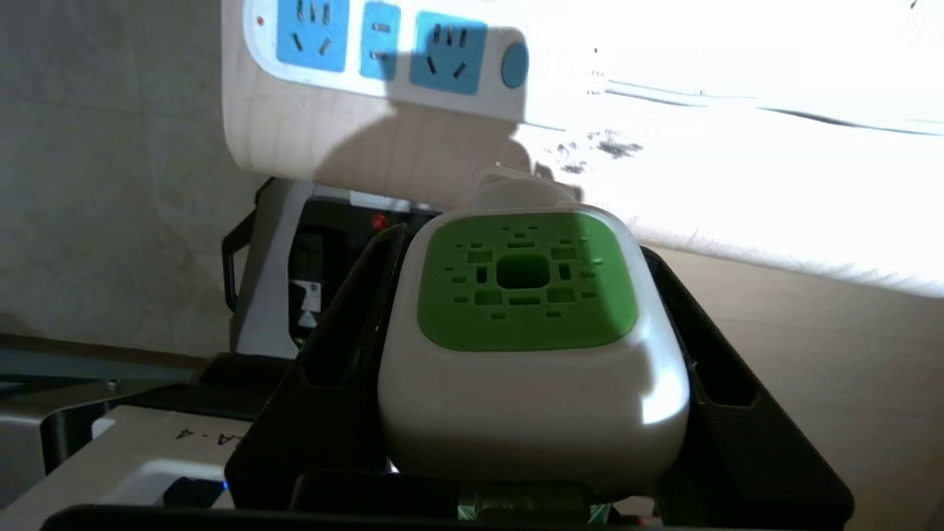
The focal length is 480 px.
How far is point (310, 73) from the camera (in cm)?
23.8
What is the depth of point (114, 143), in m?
1.161
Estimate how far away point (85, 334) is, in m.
1.380
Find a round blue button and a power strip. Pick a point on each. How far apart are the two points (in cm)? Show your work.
Round blue button: at (516, 54), depth ≈ 22.6 cm
Power strip: at (483, 57), depth ≈ 22.7 cm
Offset in the image plane ≈ 1.6 cm
Depth offset = 22.7 - 22.6 = 0.1 cm
Straight-line distance = √(offset in the image plane² + depth offset²) = √(1.6² + 0.1²) = 1.6 cm
